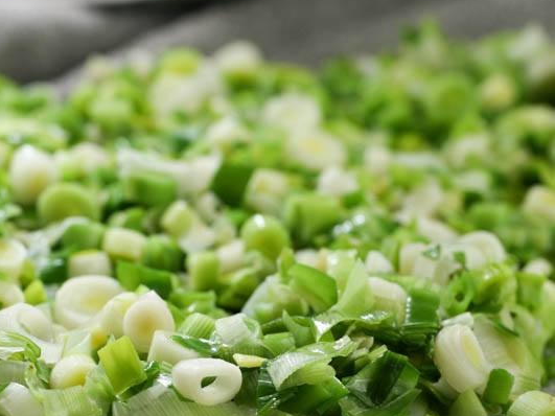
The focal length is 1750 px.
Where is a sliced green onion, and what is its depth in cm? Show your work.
Pixel: (172, 412)
Edges: (114, 412), (255, 412)
Size in pixels = 255 - 114 = 141 px
Real size ≈ 2.9 cm
Depth = focal length * real size / size in pixels = 1750 * 2.9 / 141 = 36.0 cm
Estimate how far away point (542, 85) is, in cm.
55.0
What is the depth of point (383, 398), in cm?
37.3
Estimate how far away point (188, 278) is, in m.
0.420
